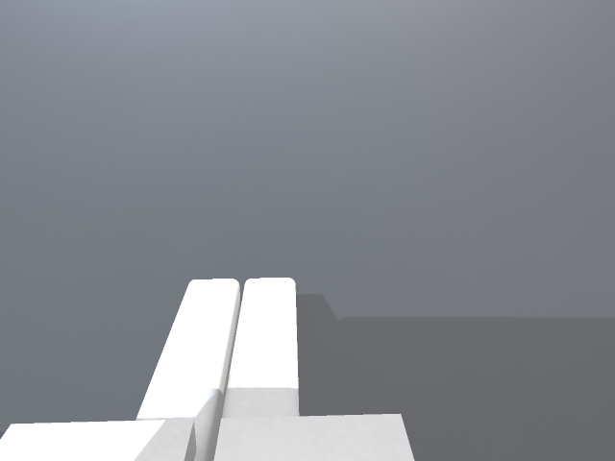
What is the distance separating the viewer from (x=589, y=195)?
129mm

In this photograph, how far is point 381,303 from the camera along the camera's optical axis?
133 millimetres

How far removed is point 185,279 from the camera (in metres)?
0.13

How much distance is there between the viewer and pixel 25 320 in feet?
0.43

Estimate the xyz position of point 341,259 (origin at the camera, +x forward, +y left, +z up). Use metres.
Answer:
(0.131, -0.007, -0.006)

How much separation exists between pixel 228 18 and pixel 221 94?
0.049 feet

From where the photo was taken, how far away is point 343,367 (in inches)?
5.38

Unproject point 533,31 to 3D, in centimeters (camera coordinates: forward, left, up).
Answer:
(12.0, -4.6, 4.0)

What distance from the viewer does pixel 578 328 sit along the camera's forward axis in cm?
13.6

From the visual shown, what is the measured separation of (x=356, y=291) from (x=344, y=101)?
0.136 ft

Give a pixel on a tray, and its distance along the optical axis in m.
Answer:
(327, 183), 0.127 m

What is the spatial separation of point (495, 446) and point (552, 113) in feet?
0.26

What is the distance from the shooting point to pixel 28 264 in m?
0.13

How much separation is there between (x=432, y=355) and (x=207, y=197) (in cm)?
6.2

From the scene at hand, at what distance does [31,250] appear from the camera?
12.9cm
